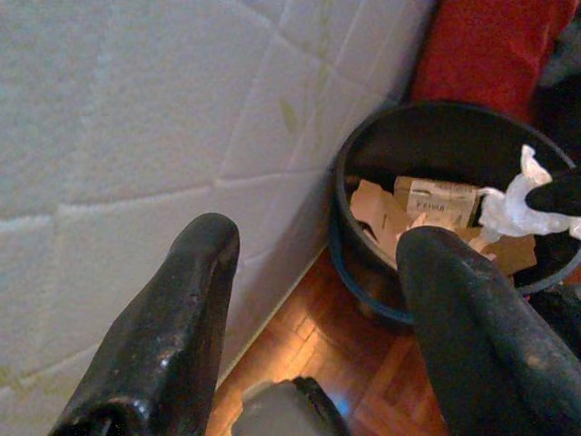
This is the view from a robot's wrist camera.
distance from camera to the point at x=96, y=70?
It's about 5.3in away.

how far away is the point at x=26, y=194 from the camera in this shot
It's roughly 5.4in from the lens.

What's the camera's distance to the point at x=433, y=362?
Its depth is about 3.2in.

